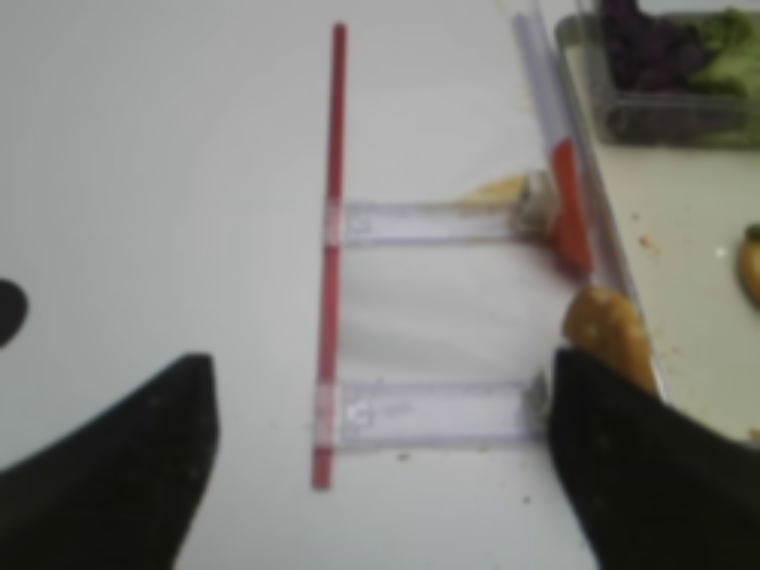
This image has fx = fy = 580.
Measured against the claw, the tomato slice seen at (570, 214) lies right.
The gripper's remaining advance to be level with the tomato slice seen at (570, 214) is 23.9 cm.
